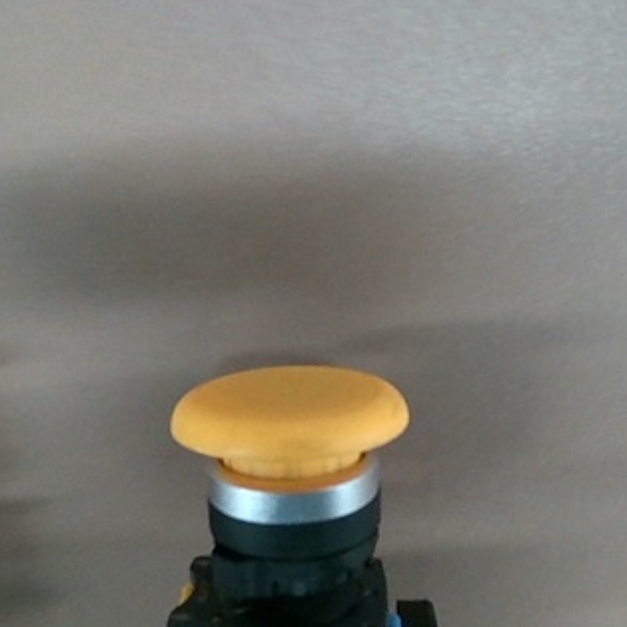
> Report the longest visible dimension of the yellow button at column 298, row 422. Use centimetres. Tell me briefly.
Taking its longest dimension, the yellow button at column 298, row 422 measures about 3.7 centimetres.
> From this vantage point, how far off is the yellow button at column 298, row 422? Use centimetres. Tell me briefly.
The camera is separated from the yellow button at column 298, row 422 by 11.9 centimetres.
